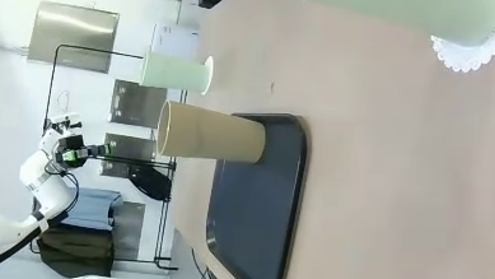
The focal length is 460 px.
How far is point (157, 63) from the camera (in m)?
1.031
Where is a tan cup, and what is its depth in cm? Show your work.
Location: (192, 130)
Edges: (158, 126), (263, 144)
Span in the image = √((263 − 158)² + (144 − 126)²) = 107 px
Physical span ≈ 16.9 cm
Depth = focal length × physical span / span in the image = 460 × 16.9 / 107 = 72.7 cm
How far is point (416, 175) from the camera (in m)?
0.382
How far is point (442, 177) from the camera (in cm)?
34.9
